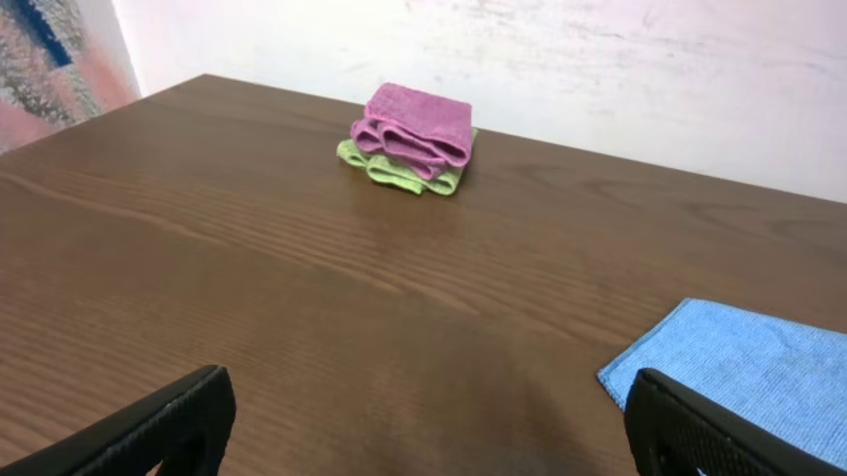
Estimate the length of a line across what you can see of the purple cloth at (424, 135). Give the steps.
True size: about 10.8 cm
Edge pixels: (362, 119), (469, 147)
Size in pixels = sqrt((469 - 362)^2 + (147 - 119)^2) = 111 px
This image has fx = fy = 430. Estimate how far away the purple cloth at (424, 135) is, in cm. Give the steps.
Depth = focal length * true size / size in pixels = 430 * 10.8 / 111 = 41.8 cm
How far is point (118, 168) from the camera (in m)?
0.442
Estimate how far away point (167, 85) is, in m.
0.794
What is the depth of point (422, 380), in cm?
27.9
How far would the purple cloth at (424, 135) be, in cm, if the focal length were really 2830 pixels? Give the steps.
Depth = focal length * true size / size in pixels = 2830 * 10.8 / 111 = 275.4 cm
